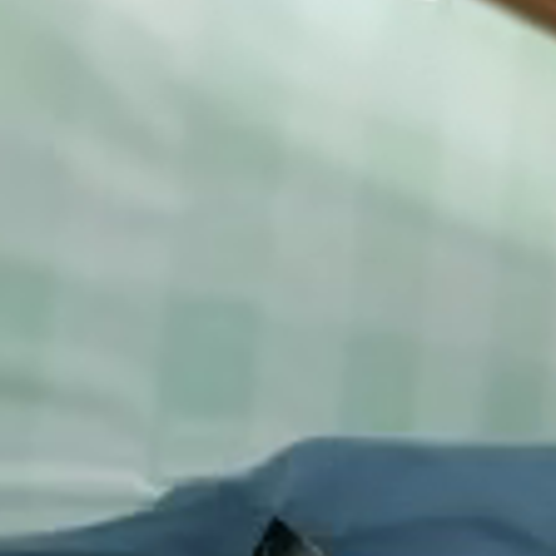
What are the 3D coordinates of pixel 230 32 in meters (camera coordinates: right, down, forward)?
(-0.015, -0.078, 0.384)

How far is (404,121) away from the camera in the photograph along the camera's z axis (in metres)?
0.435

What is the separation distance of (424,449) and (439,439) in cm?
1.1

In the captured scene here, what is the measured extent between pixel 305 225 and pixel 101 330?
3.45 inches

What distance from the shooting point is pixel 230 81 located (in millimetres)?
383

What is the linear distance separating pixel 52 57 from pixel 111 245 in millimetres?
56

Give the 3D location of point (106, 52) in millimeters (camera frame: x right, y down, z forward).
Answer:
(-50, -66, 353)

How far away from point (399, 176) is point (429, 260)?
33 millimetres

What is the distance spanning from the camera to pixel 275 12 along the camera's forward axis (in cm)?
39.7

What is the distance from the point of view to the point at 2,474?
32.1cm

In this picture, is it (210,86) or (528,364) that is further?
(528,364)

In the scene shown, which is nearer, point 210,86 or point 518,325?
point 210,86

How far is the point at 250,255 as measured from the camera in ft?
1.259

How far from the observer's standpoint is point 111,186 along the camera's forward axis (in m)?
0.351

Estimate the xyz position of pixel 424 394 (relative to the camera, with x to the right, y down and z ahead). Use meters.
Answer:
(0.053, 0.043, 0.434)

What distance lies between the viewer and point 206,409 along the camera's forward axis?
368 millimetres

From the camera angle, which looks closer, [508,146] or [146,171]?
[146,171]

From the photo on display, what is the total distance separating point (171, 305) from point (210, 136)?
0.181 feet

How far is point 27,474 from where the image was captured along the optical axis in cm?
32.6

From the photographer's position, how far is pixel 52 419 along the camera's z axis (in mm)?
332

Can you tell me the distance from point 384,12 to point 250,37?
6.5 cm
